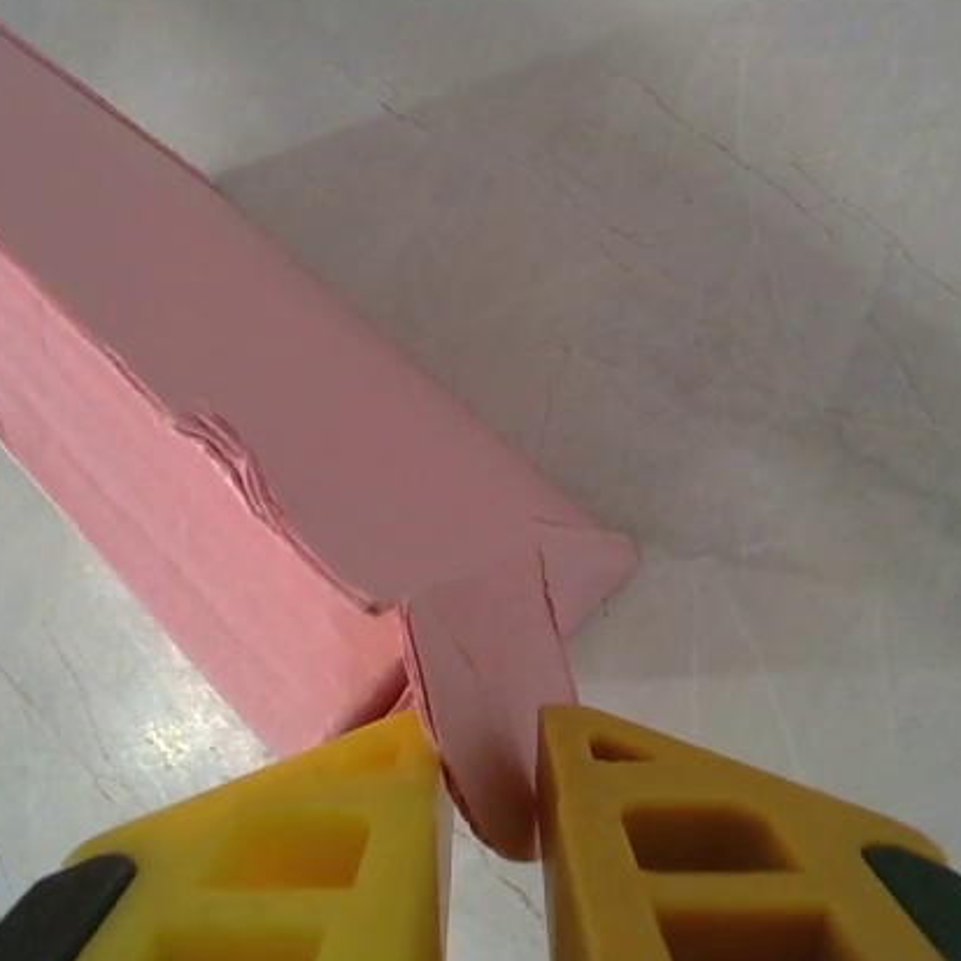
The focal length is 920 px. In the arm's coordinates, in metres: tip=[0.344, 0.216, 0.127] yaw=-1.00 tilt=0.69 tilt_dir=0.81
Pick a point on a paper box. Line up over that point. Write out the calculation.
Paper box: pixel (143, 331)
Spot straight below the gripper: (492, 759)
Error right in the image ~ -0.039 m
Error up in the image ~ 0.046 m
Image right, in the arm's axes = (cos(yaw), sin(yaw)) = (cos(-1.00), sin(-1.00)) = (0.540, -0.841)
Image up, in the arm's axes = (-sin(yaw), cos(yaw)) = (0.841, 0.540)
Move = error right * image right + error up * image up = -0.039 * (0.540, -0.841) + 0.046 * (0.841, 0.540) = (0.018, 0.058) m
New position = tip + move = (0.344, 0.216) + (0.018, 0.058) = (0.362, 0.274) m
Length of the move = sqrt(0.018**2 + 0.058**2) = 0.061 m
Lined up before moving (within 0.02 m)? 0.061 >= 0.02, so no
